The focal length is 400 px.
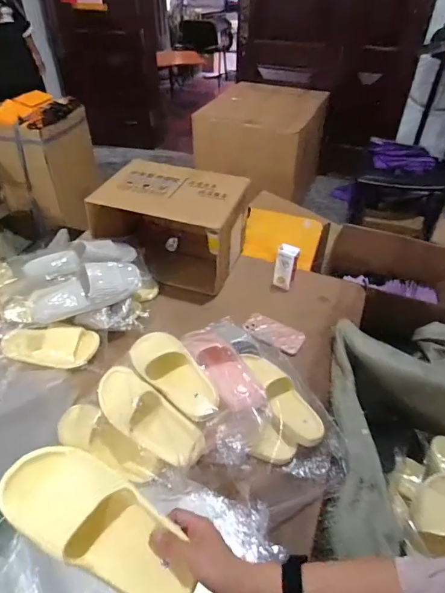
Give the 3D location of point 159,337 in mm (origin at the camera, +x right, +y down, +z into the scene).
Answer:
(-134, 86, 839)

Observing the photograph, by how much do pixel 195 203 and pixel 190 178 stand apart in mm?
119

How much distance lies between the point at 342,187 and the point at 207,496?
191.7 centimetres

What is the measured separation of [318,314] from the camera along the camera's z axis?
1077 mm

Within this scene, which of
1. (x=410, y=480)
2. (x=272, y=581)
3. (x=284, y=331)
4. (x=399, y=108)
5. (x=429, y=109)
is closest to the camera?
(x=272, y=581)

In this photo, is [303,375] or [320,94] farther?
[320,94]

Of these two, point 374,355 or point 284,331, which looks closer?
point 374,355

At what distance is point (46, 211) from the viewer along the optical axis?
2.06m

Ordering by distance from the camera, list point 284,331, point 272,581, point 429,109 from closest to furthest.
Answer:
point 272,581 → point 284,331 → point 429,109

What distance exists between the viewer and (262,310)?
1127 mm

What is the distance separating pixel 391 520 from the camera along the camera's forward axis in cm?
70.1

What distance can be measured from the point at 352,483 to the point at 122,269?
702 millimetres

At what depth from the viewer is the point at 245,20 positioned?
2290 mm

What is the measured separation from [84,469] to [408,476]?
0.72m

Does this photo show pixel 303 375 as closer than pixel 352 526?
No

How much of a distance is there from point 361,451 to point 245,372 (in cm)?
28.6

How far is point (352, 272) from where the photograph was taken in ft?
5.33

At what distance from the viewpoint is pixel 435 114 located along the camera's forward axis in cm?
197.4

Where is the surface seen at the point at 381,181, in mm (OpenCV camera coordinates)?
(829, -597, 2054)

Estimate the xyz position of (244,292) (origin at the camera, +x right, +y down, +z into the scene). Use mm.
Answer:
(63, -11, 1134)

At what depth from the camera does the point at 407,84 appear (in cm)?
207.0

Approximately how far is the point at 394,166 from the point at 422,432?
4.730ft

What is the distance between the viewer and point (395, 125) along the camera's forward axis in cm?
219.8
